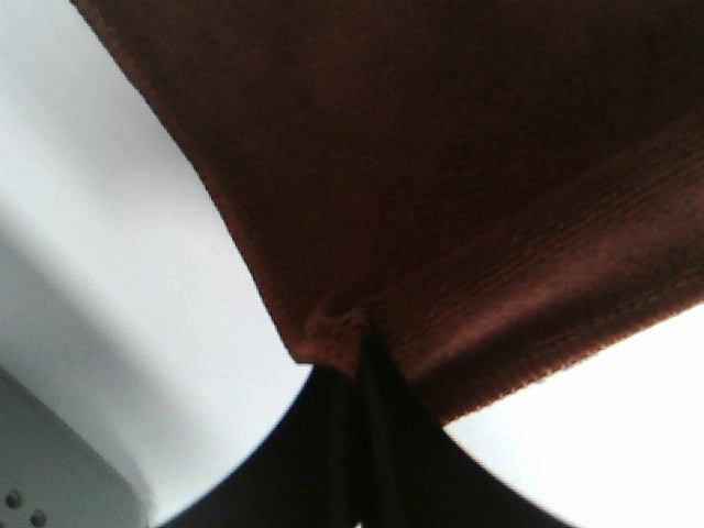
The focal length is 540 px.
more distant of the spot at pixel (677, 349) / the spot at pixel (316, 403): the spot at pixel (677, 349)
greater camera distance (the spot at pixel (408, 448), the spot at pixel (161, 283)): the spot at pixel (161, 283)
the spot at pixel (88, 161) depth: 16.1 cm
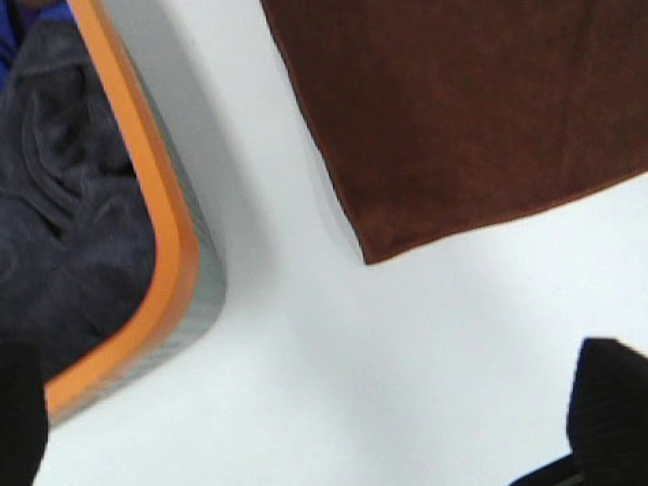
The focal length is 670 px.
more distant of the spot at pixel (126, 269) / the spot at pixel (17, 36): the spot at pixel (17, 36)
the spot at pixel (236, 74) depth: 47.1 cm
